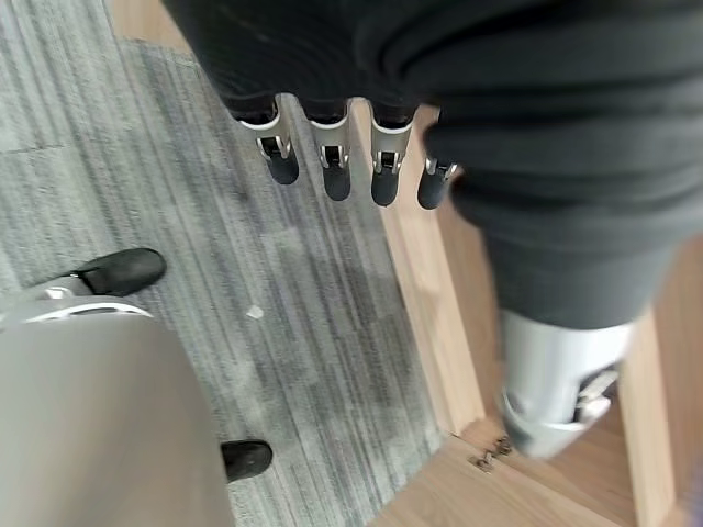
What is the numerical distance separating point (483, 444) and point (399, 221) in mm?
525

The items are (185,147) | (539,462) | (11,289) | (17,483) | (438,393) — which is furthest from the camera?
(438,393)

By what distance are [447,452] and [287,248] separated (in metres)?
0.577

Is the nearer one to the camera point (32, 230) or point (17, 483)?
point (17, 483)

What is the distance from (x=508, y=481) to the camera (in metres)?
0.666

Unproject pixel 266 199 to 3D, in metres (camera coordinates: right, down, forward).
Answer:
(-0.175, -0.158, 0.641)

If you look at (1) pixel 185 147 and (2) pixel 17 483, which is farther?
(1) pixel 185 147

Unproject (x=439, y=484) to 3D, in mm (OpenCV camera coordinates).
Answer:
(166, 418, 718)

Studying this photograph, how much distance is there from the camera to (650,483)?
505 millimetres

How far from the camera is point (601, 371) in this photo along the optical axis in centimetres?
6.7

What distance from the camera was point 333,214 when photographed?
71.2 centimetres

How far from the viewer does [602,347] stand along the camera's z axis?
0.210ft

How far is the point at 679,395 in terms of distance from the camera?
55.1cm

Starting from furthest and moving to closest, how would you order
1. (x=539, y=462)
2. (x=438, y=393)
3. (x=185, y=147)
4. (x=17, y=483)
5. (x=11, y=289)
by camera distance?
1. (x=438, y=393)
2. (x=539, y=462)
3. (x=185, y=147)
4. (x=11, y=289)
5. (x=17, y=483)

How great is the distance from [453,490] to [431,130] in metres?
0.792

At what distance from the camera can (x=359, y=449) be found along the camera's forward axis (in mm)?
752

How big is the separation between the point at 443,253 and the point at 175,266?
541 mm

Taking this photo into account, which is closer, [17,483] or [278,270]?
[17,483]

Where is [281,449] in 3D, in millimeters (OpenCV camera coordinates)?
(-151, 319, 663)

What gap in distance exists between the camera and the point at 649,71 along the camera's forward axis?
3.9 centimetres

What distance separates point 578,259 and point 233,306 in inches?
24.44

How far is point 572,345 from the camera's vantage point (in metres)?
0.064

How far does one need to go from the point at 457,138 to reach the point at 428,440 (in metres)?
0.895
